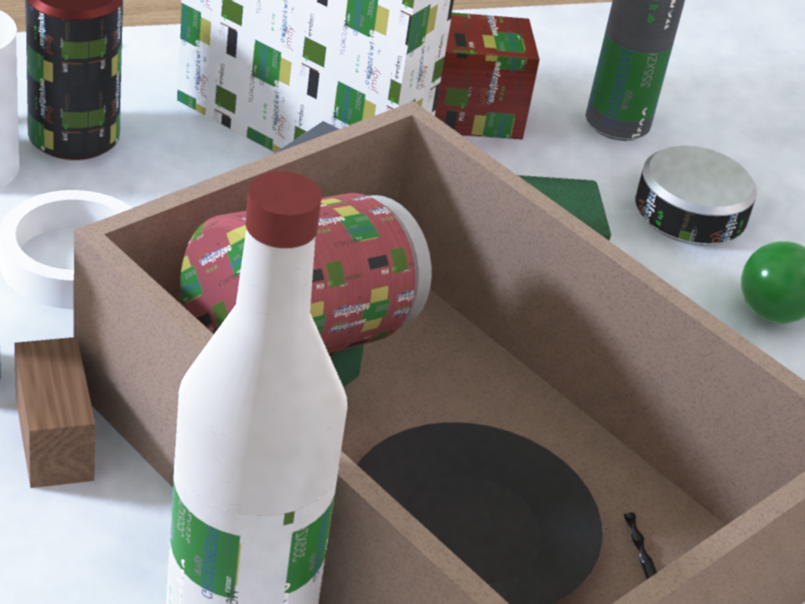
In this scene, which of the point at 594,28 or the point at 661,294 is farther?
the point at 594,28

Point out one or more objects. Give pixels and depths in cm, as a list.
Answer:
- can (74, 75): 112.9 cm

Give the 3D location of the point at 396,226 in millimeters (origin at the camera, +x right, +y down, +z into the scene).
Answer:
(-4, -44, 948)

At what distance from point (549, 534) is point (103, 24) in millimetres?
464

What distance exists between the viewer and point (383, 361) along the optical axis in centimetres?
105.0

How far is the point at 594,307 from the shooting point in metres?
0.995

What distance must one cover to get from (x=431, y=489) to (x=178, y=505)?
23.4 cm

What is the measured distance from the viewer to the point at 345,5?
3.637 ft

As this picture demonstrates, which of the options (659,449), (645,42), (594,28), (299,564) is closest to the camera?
(299,564)

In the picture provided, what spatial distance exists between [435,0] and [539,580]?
406 millimetres

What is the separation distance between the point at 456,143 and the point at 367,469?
22.3 cm

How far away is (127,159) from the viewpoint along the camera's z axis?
1187 millimetres

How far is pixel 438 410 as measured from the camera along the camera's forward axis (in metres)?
1.021

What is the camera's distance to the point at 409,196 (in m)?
1.093

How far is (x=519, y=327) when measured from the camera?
1.055 m

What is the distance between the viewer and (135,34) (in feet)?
4.331

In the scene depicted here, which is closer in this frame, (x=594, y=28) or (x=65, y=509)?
(x=65, y=509)

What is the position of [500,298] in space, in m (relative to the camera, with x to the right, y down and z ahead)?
(0.063, -0.002, 1.060)
